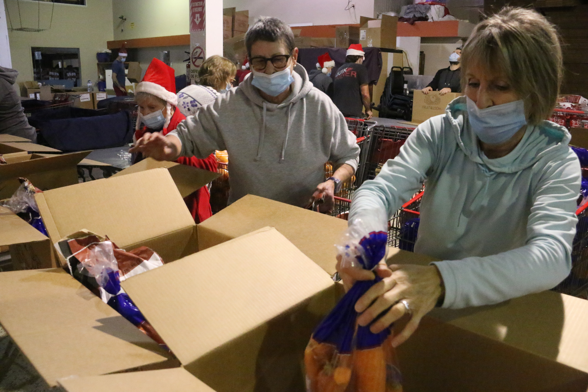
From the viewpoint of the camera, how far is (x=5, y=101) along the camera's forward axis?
4.10 meters

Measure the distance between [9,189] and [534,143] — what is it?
7.91ft

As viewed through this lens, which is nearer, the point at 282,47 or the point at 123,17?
the point at 282,47

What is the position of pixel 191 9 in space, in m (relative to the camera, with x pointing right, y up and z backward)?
(-1.33, 2.43, -5.77)

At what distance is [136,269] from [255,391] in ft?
1.58

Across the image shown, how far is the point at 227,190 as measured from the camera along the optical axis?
266 cm

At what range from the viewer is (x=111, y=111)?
343 inches

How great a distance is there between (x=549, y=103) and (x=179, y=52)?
14529 mm

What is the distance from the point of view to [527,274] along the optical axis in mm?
864

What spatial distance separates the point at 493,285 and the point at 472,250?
13.4 inches

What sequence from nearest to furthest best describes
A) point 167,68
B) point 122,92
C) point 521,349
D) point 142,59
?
point 521,349, point 167,68, point 122,92, point 142,59

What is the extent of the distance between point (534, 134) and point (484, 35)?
0.93 ft

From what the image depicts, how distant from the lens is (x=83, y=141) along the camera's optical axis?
24.0ft

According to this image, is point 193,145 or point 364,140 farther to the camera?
point 364,140

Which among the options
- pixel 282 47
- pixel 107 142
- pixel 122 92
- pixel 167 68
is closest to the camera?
pixel 282 47

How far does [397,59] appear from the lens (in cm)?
1027

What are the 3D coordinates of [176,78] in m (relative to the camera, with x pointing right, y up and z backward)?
(-2.98, 2.98, -11.23)

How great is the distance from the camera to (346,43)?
984 cm

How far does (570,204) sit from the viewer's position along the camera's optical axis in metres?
0.97

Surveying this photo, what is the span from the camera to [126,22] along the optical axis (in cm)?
1586

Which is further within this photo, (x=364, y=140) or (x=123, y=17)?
(x=123, y=17)

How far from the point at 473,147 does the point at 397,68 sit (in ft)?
30.7

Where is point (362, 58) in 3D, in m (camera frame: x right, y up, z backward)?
(1.13, 2.26, -7.28)
